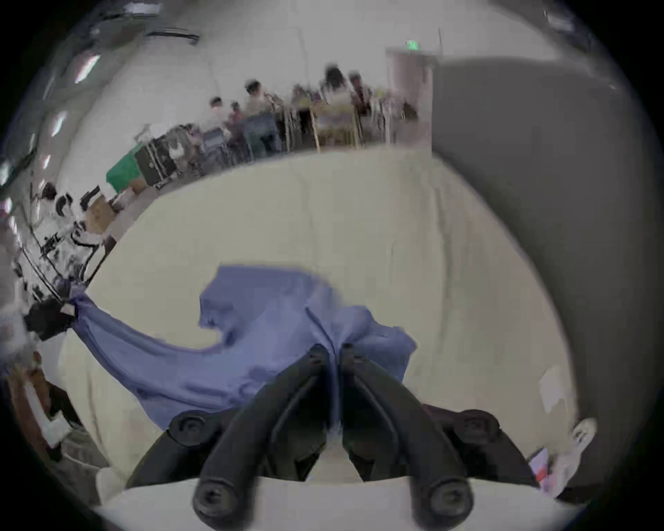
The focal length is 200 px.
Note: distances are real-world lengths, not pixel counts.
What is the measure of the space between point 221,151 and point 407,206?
3794 mm

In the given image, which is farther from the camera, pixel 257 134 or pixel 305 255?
pixel 257 134

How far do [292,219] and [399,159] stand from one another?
2.181 feet

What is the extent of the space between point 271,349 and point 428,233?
0.444 metres

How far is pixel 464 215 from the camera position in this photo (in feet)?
1.658

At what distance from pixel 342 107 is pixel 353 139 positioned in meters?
0.569

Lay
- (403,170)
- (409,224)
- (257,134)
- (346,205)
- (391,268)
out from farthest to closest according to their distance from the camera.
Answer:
(257,134) > (403,170) > (346,205) > (409,224) > (391,268)

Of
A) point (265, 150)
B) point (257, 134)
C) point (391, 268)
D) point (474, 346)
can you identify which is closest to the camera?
point (474, 346)

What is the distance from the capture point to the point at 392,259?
42.0 cm

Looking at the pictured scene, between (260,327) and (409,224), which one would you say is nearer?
(260,327)

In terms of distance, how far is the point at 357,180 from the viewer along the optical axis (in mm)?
699

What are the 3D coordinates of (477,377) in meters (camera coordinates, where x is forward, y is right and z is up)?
(0.233, 0.240, -0.184)

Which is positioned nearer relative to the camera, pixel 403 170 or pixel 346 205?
pixel 346 205

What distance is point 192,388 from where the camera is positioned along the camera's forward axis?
0.730 ft

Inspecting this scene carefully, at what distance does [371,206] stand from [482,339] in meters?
0.457

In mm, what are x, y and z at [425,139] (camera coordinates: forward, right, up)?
(3327, 1995, 2695)

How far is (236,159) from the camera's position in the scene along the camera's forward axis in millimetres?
3191

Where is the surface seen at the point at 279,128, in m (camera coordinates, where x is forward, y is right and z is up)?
(2.467, -0.798, 2.108)

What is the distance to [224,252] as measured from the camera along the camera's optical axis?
49.9 centimetres

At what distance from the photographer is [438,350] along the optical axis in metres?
0.279

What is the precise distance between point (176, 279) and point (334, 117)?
252.8 cm

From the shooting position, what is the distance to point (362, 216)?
0.537 metres

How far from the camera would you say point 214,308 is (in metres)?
0.366
